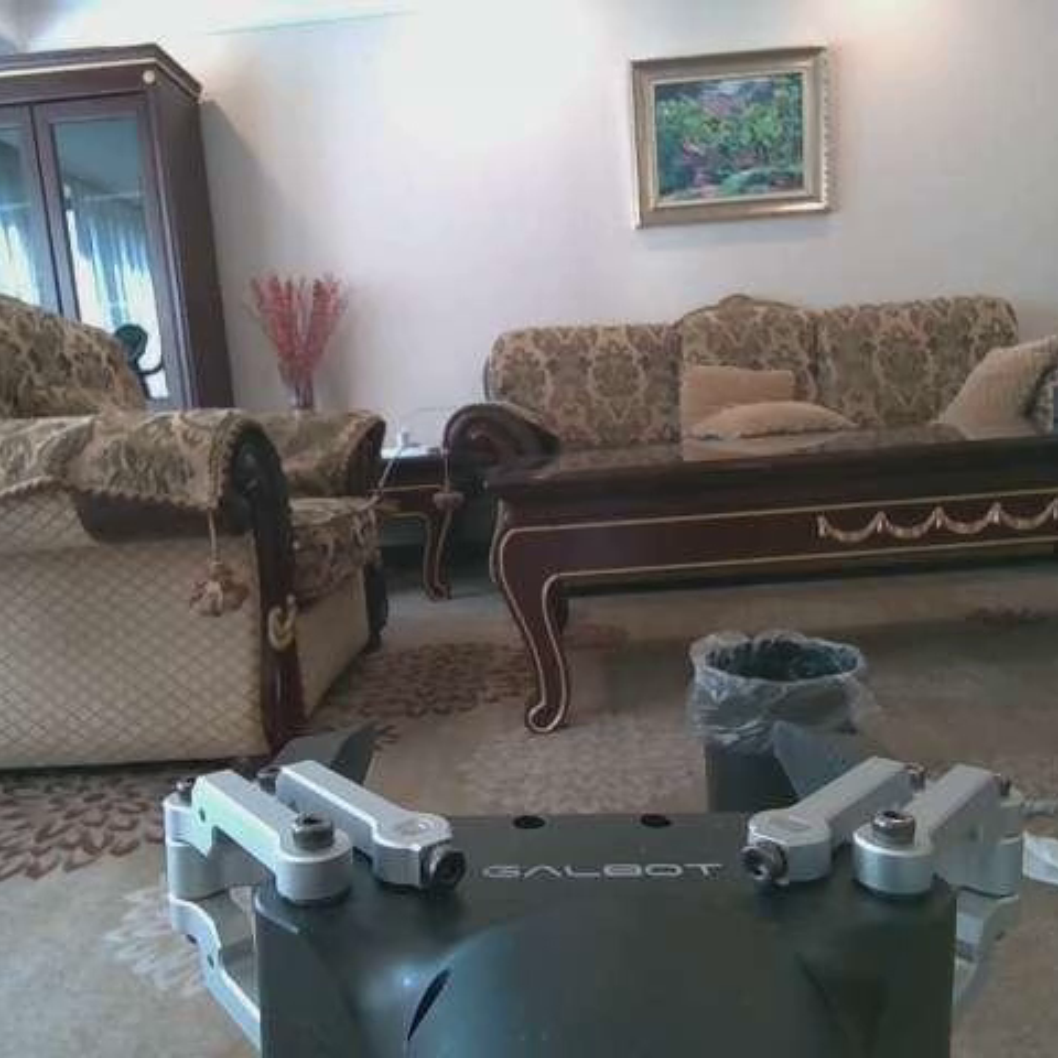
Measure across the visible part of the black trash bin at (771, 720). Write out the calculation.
Physical span ≈ 21.1 cm
Endpoints: (693, 723), (858, 717)
Apparent span = √((858 − 693)² + (723 − 717)²) = 165 px
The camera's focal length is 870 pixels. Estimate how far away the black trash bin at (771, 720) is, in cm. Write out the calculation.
Distance = focal length × physical span ÷ apparent span = 870 × 21.1 ÷ 165 = 111.3 cm
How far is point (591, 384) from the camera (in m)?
3.43
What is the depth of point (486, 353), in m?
3.76
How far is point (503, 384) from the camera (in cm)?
345.9
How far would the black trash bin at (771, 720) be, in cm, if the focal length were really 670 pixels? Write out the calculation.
Distance = focal length × physical span ÷ apparent span = 670 × 21.1 ÷ 165 = 85.7 cm
